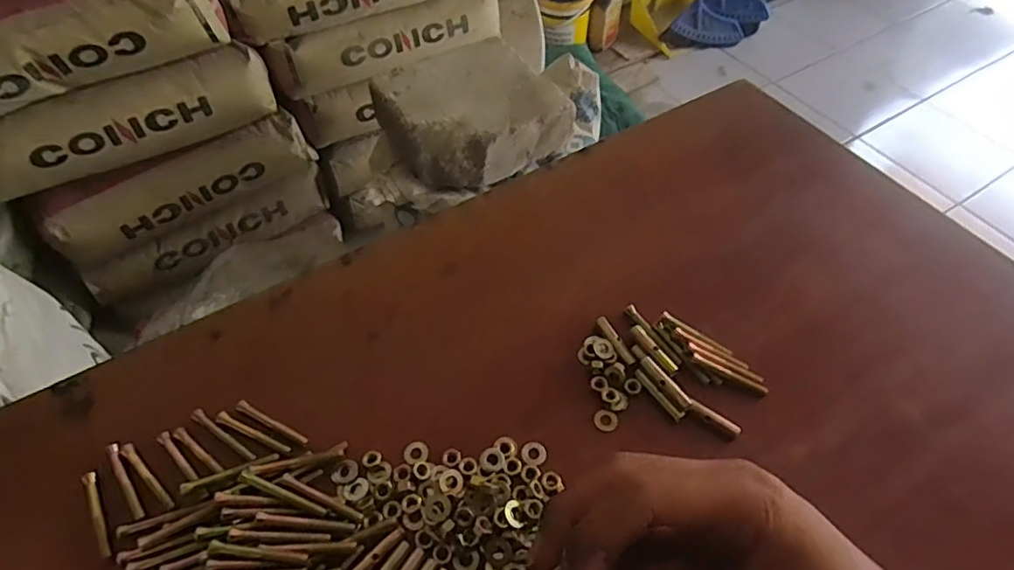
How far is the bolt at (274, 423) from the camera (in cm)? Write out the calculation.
Endpoints: (237, 403), (307, 444)
Physical size ≈ 4.6 cm
Size in pixels = sqrt((307 - 237)^2 + (444 - 403)^2) = 81 px
Focal length ≈ 580 px
Distance from the camera = focal length * physical size / size in pixels = 580 * 4.6 / 81 = 32.9 cm
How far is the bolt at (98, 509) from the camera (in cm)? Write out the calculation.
Endpoints: (88, 471), (105, 558)
Physical size ≈ 4.5 cm
Size in pixels = sqrt((105 - 88)^2 + (558 - 471)^2) = 89 px
Distance from the camera = focal length * physical size / size in pixels = 580 * 4.5 / 89 = 29.3 cm
